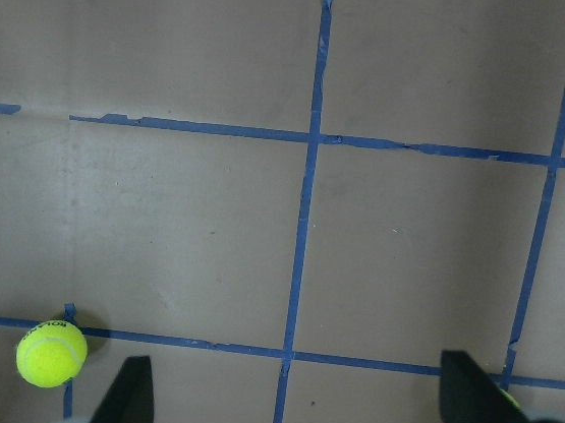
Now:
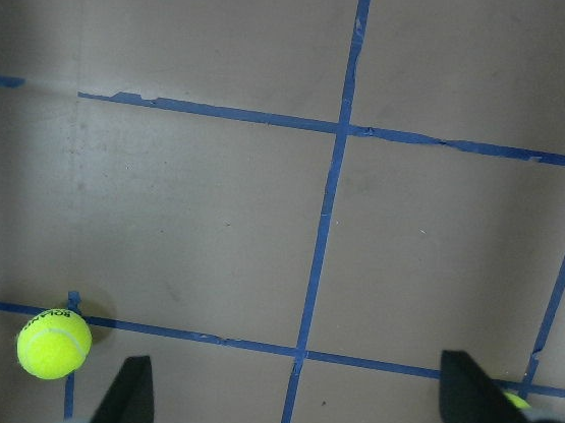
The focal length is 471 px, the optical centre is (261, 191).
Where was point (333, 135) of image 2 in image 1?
[305, 144]
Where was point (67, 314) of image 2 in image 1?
[64, 324]
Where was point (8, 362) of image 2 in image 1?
[8, 376]
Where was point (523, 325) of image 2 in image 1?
[497, 317]
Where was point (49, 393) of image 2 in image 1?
[48, 405]
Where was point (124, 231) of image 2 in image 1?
[115, 243]
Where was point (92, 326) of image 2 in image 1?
[87, 337]
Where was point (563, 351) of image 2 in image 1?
[538, 341]
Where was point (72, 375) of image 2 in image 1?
[70, 385]
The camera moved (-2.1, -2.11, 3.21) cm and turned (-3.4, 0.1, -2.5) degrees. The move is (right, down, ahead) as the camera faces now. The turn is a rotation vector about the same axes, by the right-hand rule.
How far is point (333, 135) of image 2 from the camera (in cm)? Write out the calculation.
In image 1: (305, 144)
Lens distortion: small
Corrected for the turn = (305, 144) rotated by (3.4, -0.1, 2.5) degrees = (307, 118)
Shift in x = 307 - 333 = -26 px
Pixels from centre = 307 - 261 = 46 px
Depth = (focal length * move right - pixels from centre * move ahead) / shift = (471 * (-2.1) - 46 * 3.21) / (-26) = (-989.1 - 147.66) / (-26) = -1136.76 / (-26) = 43.7 cm
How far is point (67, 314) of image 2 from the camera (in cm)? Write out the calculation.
In image 1: (64, 324)
Lens distortion: small
Corrected for the turn = (64, 324) rotated by (3.4, -0.1, 2.5) degrees = (61, 286)
Shift in y = 286 - 314 = -28 px
Pixels from centre = 286 - 191 = 95 px
Depth = (focal length * move down - pixels from centre * move ahead) / shift = (471 * (-2.11) - 95 * 3.21) / (-28) = (-993.81 - 304.95) / (-28) = -1298.76 / (-28) = 46.4 cm
